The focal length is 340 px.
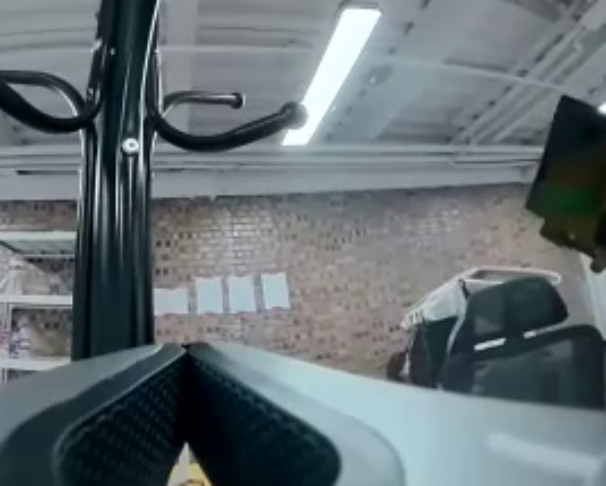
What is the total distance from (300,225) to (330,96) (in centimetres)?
151.0

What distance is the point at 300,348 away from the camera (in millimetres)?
2966

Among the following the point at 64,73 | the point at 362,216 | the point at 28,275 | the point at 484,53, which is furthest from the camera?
the point at 362,216

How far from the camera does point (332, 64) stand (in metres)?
1.608

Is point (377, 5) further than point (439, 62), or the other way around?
point (439, 62)

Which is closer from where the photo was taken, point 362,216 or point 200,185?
point 200,185

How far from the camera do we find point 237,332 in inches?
110.42

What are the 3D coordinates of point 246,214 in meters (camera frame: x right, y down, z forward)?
(-0.497, -0.248, 3.064)

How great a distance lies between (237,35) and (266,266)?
1889mm

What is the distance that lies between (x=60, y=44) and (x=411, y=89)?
100.79 inches

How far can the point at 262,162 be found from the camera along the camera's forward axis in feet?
9.481

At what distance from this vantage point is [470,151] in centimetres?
355.4

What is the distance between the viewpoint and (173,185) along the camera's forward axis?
2843 millimetres

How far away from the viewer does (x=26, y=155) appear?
202.7 cm

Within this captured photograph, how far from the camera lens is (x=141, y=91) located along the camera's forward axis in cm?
19.8

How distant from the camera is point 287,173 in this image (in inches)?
127.67

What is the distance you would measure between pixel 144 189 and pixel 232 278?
2755 mm

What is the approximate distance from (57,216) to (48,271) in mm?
513

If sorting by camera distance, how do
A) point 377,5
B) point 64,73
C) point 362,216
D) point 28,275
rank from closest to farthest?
1. point 377,5
2. point 64,73
3. point 28,275
4. point 362,216

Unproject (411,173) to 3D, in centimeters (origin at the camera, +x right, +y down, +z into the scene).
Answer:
(118.2, -70.4, 376.1)

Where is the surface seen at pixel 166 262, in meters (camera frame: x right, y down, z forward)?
(-1.107, 0.190, 2.714)

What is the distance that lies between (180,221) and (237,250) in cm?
55.7
